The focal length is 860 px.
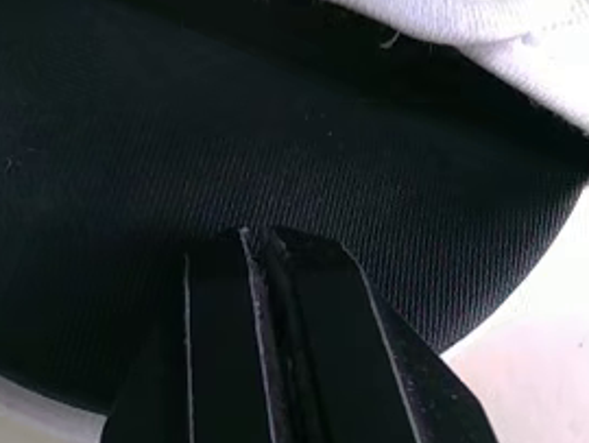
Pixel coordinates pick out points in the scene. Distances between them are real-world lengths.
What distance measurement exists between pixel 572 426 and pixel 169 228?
2.18 inches

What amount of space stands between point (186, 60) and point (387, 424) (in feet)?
0.187

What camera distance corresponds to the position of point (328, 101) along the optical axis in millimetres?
107

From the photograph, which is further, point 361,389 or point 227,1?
point 227,1

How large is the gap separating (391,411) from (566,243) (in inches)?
2.19

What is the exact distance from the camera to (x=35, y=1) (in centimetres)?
10.1

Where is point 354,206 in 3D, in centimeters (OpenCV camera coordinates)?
(0.7, -0.2, 10.4)

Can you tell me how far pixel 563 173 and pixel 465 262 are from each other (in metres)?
0.018

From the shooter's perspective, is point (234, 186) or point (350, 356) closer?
point (350, 356)

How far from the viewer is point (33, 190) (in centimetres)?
9.9

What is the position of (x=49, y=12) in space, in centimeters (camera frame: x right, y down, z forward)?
(-3.0, -2.6, 10.1)

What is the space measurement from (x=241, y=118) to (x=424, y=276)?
29 millimetres

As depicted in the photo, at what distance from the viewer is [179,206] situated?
0.330 feet

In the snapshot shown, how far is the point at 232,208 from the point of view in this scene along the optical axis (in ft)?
0.331

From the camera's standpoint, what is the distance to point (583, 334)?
11.1cm

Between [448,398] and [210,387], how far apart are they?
0.019 m

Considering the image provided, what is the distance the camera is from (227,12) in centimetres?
10.5

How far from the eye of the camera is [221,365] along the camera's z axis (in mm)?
69

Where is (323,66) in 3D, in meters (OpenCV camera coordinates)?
(0.003, -0.019, 0.107)

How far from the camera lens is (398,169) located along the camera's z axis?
10.7 cm

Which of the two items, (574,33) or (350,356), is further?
(574,33)
